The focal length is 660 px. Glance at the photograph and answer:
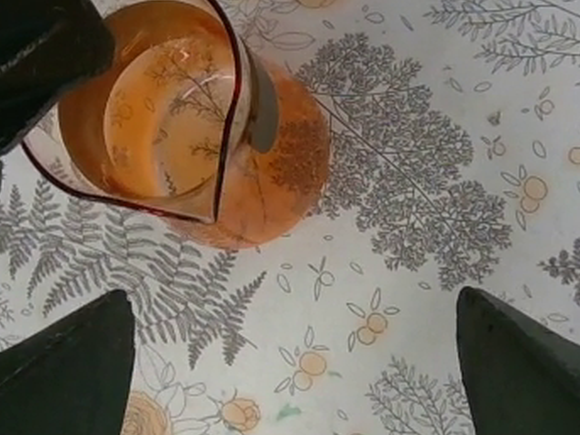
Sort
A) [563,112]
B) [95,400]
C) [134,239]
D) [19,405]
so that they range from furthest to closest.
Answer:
1. [134,239]
2. [563,112]
3. [95,400]
4. [19,405]

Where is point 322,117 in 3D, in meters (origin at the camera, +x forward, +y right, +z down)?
(0.313, 0.015, -0.047)

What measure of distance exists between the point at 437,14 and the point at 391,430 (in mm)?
198

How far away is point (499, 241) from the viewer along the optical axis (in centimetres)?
30.6

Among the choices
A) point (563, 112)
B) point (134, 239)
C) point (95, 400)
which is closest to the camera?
point (95, 400)

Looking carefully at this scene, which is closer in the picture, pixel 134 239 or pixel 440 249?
pixel 440 249

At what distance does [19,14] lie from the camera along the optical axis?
0.164 meters

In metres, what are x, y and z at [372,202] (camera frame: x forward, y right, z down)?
(0.314, 0.039, -0.007)

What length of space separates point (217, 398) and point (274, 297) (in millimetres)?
59

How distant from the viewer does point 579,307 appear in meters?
0.301

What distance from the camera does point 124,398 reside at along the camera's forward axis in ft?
0.465

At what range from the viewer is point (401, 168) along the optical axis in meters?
0.312

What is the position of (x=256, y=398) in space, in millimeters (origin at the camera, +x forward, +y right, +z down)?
(324, -17, 89)

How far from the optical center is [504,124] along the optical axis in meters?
0.304

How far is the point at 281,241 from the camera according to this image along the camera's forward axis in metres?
0.320

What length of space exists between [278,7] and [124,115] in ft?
0.398

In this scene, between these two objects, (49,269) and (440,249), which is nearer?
(440,249)

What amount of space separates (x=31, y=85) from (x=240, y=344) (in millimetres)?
182

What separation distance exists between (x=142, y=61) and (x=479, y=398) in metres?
0.162

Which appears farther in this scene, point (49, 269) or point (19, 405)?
point (49, 269)

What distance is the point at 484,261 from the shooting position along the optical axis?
307 millimetres

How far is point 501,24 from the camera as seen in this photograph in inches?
11.96

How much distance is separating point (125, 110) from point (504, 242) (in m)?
0.180
